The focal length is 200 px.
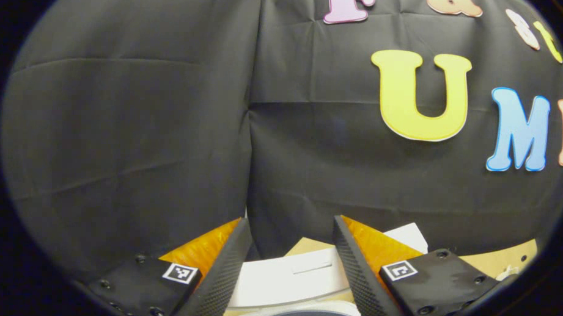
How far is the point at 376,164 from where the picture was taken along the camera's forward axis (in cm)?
57.7

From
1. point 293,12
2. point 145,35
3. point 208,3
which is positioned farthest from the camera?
point 293,12

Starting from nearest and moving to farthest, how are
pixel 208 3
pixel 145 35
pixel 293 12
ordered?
1. pixel 145 35
2. pixel 208 3
3. pixel 293 12

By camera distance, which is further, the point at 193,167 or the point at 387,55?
the point at 193,167

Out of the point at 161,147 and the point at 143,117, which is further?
the point at 161,147

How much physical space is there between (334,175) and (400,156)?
238 millimetres

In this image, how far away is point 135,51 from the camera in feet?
1.296

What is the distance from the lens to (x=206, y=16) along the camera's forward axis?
0.547 metres

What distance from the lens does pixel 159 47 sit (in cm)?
45.7

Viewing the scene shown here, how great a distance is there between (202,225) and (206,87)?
2.064 ft

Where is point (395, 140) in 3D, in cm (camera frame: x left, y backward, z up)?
(-35.2, -53.0, 5.3)

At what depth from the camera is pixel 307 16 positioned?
630mm

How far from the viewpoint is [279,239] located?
872 mm

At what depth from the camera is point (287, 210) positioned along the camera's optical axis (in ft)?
2.629

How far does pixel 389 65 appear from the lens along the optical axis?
1.575 feet

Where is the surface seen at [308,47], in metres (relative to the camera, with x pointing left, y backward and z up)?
(-0.105, -0.647, 0.489)

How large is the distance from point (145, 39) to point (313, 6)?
71.2 centimetres

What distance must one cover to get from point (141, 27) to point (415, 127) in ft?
3.139

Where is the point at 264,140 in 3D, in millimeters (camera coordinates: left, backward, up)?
(72, -810, 85)

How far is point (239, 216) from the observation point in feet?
2.923

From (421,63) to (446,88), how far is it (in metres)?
0.122

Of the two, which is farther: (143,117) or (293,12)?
(293,12)

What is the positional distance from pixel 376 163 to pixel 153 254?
2.977ft
